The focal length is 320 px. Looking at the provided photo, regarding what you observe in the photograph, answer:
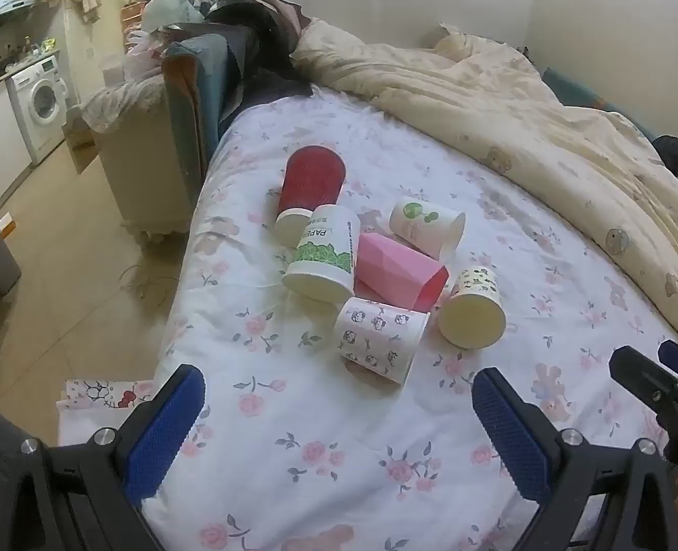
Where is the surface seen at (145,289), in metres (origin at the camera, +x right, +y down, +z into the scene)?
(-0.619, 0.045, 0.881)

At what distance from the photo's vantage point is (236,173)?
17.42 inches

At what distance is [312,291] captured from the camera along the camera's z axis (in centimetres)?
31.0

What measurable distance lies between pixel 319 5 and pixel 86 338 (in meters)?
1.683

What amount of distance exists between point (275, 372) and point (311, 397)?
0.039 metres

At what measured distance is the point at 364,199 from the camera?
462 millimetres

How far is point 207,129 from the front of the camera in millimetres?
488

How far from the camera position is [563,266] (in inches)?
15.89

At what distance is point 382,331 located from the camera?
0.247m

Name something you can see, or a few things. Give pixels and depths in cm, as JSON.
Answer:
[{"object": "tiled floor", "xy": [78, 267], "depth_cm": 91.1}, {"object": "cream duvet", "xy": [541, 118], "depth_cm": 72.4}, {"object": "red cup", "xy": [313, 185], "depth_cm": 37.6}, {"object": "green logo", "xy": [412, 210], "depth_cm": 37.5}, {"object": "pink faceted cup", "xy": [400, 270], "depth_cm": 29.8}, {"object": "flowered bed sheet", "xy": [336, 463], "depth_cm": 21.3}]

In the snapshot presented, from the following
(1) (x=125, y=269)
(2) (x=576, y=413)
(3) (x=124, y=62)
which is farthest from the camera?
(1) (x=125, y=269)

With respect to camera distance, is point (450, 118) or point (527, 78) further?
point (527, 78)

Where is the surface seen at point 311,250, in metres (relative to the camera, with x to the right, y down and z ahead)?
(-0.024, -0.023, 0.286)

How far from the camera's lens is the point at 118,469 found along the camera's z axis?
5.4 centimetres

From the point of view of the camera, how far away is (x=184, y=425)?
3.47 inches

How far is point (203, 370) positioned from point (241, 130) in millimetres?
467

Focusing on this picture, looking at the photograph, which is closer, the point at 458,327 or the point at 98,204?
the point at 458,327

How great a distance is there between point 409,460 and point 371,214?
320 mm
